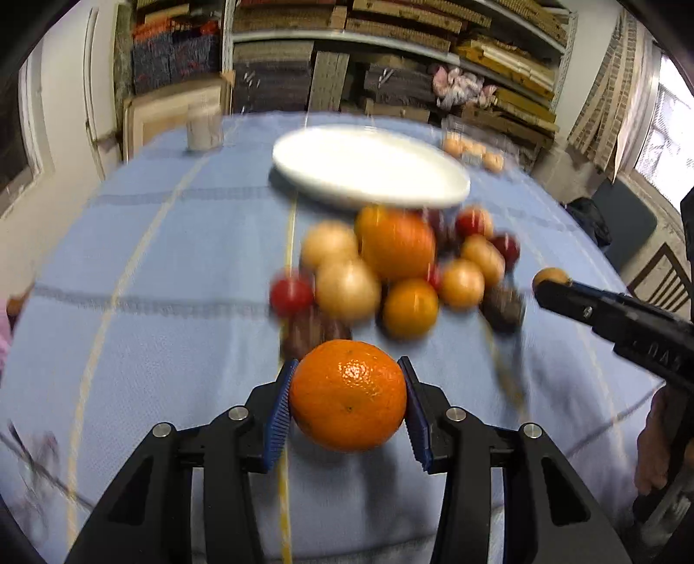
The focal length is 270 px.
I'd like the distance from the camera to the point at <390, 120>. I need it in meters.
Around 0.574 m.
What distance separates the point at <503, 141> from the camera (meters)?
Around 0.434 m.
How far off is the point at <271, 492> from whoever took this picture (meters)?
Around 0.109 m.
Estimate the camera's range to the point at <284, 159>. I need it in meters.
Around 0.290 m.
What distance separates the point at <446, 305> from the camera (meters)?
Around 0.208 m.
